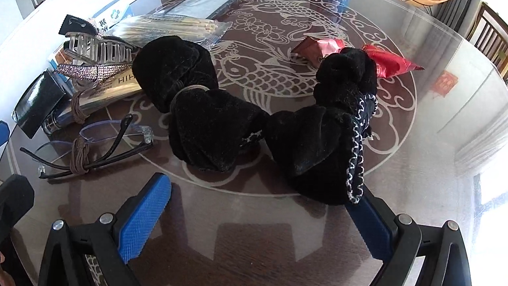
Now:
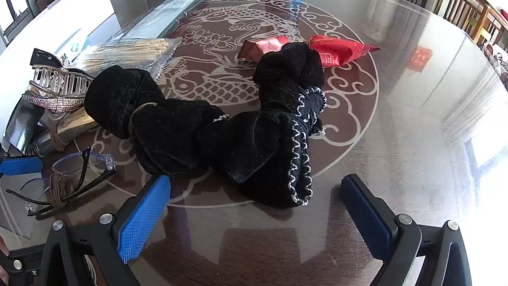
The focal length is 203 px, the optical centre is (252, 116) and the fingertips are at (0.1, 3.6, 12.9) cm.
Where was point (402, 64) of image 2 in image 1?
[427, 85]
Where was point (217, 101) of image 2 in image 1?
[269, 91]
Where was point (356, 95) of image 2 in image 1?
[397, 109]
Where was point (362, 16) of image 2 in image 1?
[396, 30]
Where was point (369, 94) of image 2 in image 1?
[408, 110]
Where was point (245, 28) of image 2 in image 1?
[296, 24]
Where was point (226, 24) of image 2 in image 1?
[278, 17]
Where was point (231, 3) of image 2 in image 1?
out of view
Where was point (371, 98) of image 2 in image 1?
[410, 114]
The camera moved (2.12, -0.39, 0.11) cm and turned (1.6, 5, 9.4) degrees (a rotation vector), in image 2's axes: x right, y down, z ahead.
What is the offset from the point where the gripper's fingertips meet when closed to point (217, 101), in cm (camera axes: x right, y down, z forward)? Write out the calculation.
In image 1: (269, 91)
Lens distortion: small
Corrected for the turn = (269, 91) rotated by (-1.6, -5, -9.4) degrees = (247, 96)
Shift in x = 247 - 217 = 30 px
Pixels from centre = 247 - 252 = -5 px
Depth = (focal length * move right - pixels from centre * move ahead) / shift = (203 * 2.12 - (-5) * 0.11) / 30 = (430.36 - (-0.55)) / 30 = 430.91 / 30 = 14.4 cm
Right of the camera = (x - centre x) * depth / focal length = (217 - 252) * 14.4 / 203 = -2.5 cm
Down from the camera = (y - centre y) * depth / focal length = (101 - 116) * 14.4 / 203 = -1.1 cm
From the fingertips = (right, down, depth) - fingertips = (-2.5, -1.1, 14.4) - (0.1, 3.6, 12.9) = (-2.6, -4.7, 1.5) cm
If I closed now, would that point be between the fingertips? no
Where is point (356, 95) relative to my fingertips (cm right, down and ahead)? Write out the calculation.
In image 1: (397, 109)
Lens distortion: too large to triangulate
Estimated depth ≈ 13.7 cm
Right of the camera ≈ 7.8 cm
Down from the camera ≈ -1.6 cm
From the fingertips = (right, down, depth) - fingertips = (7.8, -1.6, 13.7) - (0.1, 3.6, 12.9) = (7.7, -5.2, 0.8) cm
If I closed now, would that point be between the fingertips? no
